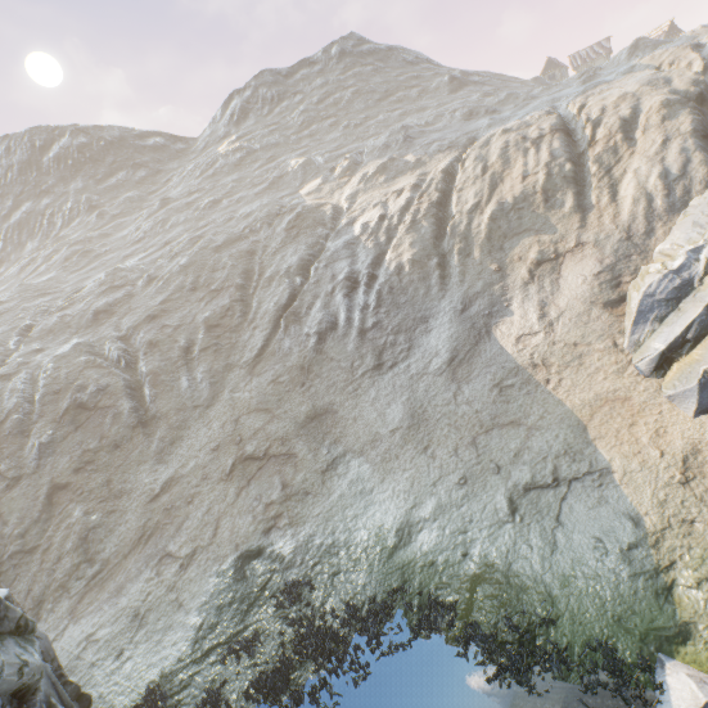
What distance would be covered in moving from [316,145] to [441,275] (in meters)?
50.8

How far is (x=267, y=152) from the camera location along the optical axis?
7087cm

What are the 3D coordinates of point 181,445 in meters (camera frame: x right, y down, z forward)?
(-9.31, 4.92, 23.12)

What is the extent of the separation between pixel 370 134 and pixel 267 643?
65909mm

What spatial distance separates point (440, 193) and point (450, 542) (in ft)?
90.8

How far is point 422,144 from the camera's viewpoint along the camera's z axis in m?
46.5

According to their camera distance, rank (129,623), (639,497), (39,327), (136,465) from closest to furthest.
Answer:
(639,497) → (129,623) → (136,465) → (39,327)

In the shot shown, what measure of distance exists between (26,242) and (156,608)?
8695cm

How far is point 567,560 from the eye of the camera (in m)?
10.9

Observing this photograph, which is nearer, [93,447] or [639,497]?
[639,497]

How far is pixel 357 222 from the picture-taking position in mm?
35412

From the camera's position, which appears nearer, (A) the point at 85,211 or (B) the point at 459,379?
(B) the point at 459,379

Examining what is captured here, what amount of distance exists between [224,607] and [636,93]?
38.8 metres

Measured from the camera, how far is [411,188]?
118 feet

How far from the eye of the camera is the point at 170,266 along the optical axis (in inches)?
1626

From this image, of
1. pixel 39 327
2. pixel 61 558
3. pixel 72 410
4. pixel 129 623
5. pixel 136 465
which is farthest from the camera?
pixel 39 327

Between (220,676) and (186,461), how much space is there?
1118 centimetres

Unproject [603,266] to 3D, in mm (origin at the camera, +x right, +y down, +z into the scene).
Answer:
(12239, -4304, 19359)

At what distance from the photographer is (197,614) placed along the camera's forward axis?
47.9ft

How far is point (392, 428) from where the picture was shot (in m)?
18.8

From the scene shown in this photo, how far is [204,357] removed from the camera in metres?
28.3

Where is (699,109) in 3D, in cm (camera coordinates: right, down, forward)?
(2042, -1443, 2274)

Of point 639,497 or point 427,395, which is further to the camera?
point 427,395
